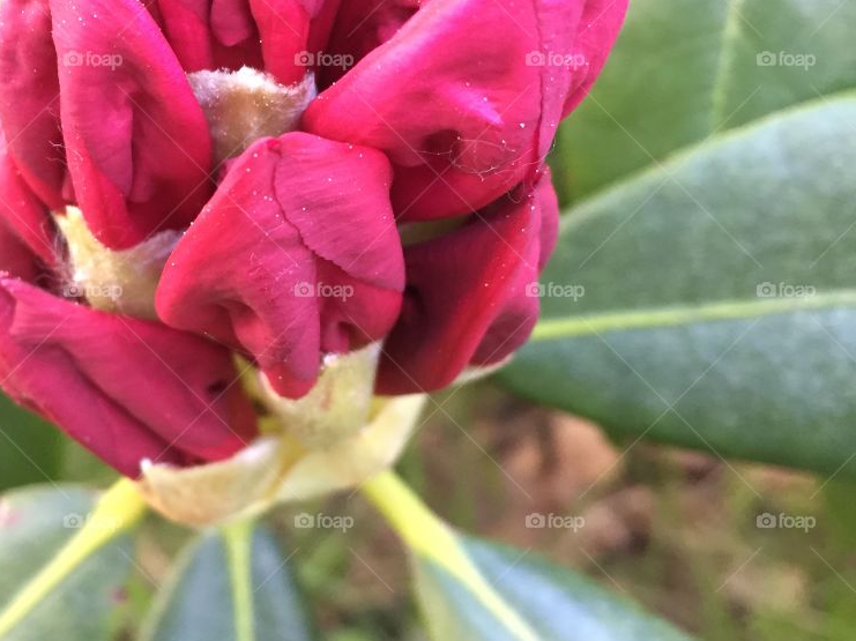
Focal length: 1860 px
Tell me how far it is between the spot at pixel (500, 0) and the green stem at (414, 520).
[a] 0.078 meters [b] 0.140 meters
[a] 0.078 meters
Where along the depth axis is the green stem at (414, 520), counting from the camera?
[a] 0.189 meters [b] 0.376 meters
[a] 0.189 meters
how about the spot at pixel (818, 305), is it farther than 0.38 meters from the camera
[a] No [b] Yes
[a] No
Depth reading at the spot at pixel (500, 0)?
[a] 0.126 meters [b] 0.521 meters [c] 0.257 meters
[a] 0.126 meters
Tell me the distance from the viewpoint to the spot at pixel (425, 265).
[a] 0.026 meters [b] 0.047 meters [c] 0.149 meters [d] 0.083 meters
[c] 0.149 meters
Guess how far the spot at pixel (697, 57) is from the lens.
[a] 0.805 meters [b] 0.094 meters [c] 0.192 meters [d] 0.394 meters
[c] 0.192 meters
